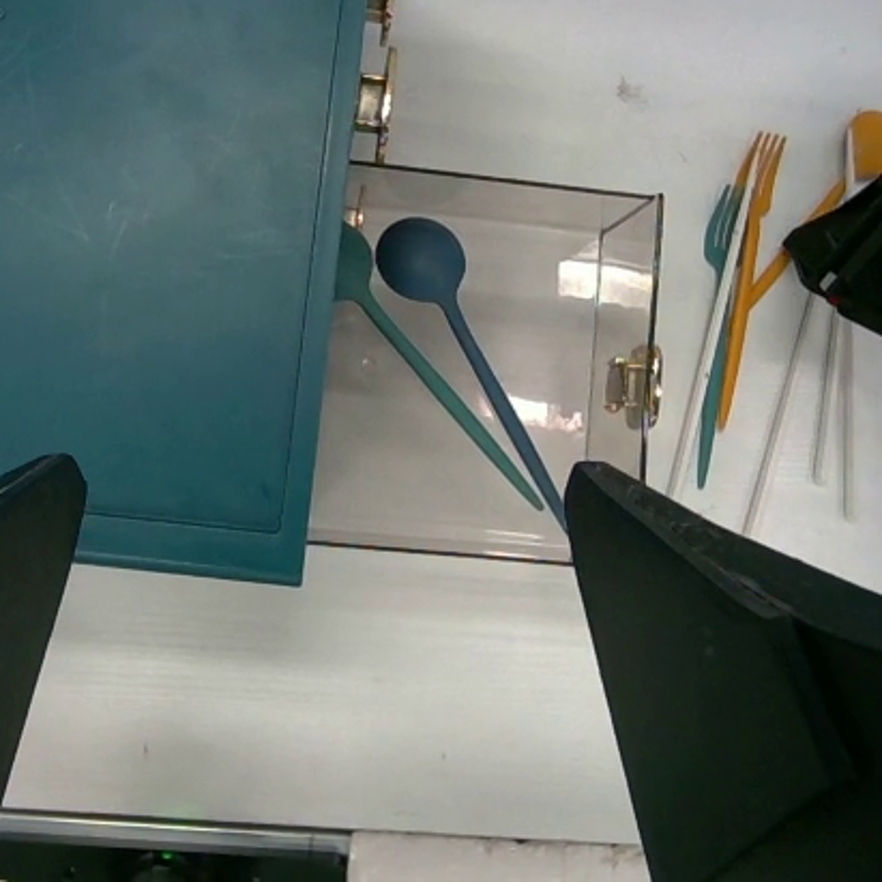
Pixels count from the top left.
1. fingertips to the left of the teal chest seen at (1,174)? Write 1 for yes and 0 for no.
0
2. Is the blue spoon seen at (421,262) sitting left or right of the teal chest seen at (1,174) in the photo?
Right.
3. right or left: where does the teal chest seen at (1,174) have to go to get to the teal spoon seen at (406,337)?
Right.
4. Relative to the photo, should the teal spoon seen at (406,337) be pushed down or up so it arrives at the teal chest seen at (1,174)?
Up.
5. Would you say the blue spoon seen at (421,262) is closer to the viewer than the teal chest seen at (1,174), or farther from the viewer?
Farther.
